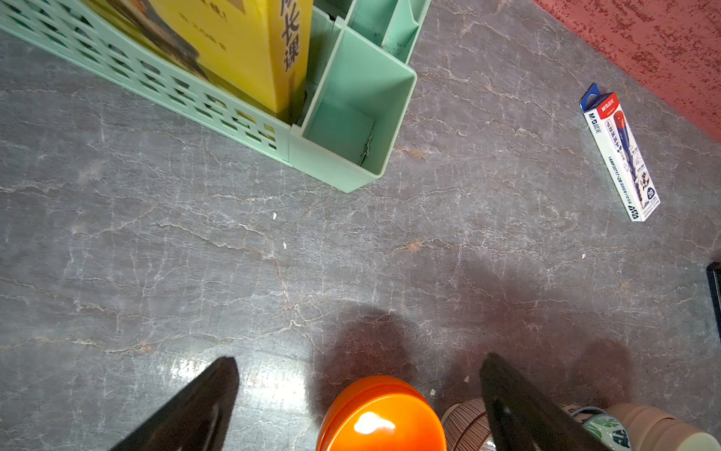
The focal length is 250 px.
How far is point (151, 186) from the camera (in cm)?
22.1
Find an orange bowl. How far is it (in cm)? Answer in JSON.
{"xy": [379, 415], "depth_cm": 23.9}
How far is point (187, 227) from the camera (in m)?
0.23
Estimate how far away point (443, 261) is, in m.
0.30
